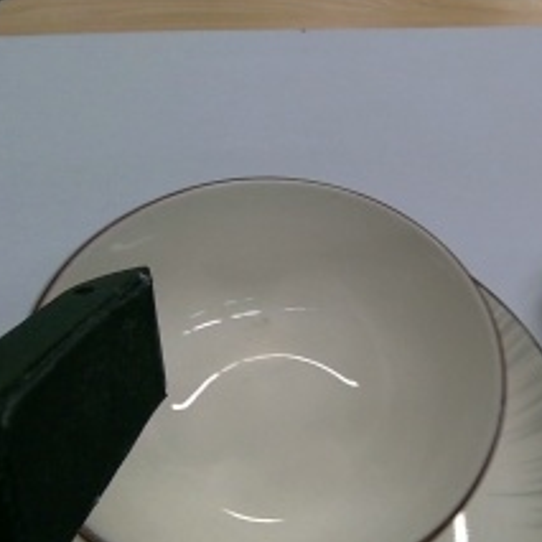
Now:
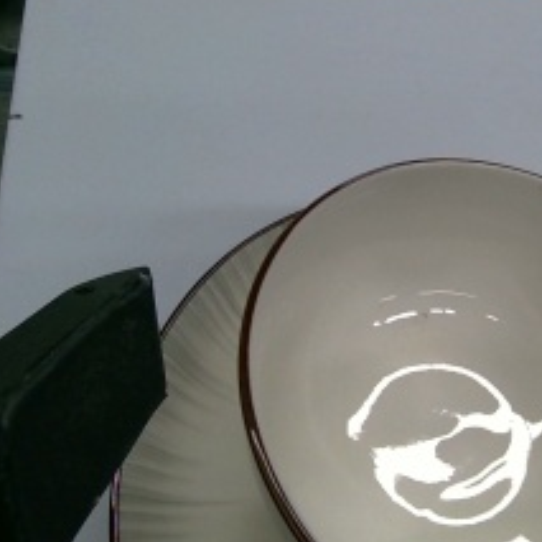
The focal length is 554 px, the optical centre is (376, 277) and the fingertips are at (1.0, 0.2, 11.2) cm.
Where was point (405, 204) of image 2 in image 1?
[218, 222]
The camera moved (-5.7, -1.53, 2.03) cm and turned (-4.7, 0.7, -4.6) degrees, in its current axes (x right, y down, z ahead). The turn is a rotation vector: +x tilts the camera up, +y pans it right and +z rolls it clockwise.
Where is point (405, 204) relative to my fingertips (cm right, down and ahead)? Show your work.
Match in image 1: (218, 222)
Lens distortion: small
Without the rotation = (218, 222) rotated by (4.7, -0.7, 4.6) degrees = (215, 162)
Shift in x = 215 - 405 = -190 px
Pixels from centre = 215 - 376 = -161 px
Depth = (focal length * move right - pixels from centre * move ahead) / shift = (554 * (-5.7) - (-161) * 2.03) / (-190) = (-3157.8 - (-326.83)) / (-190) = -2830.97 / (-190) = 14.9 cm
Right of the camera = (x - centre x) * depth / focal length = (405 - 376) * 14.9 / 554 = 0.8 cm
Down from the camera = (y - centre y) * depth / focal length = (204 - 277) * 14.9 / 554 = -2.0 cm
Offset = (right, down, depth) - fingertips = (0.8, -2.0, 14.9) - (1.0, 0.2, 11.2) = (-0.2, -2.2, 3.7) cm
Is that point where the fingertips would close? no
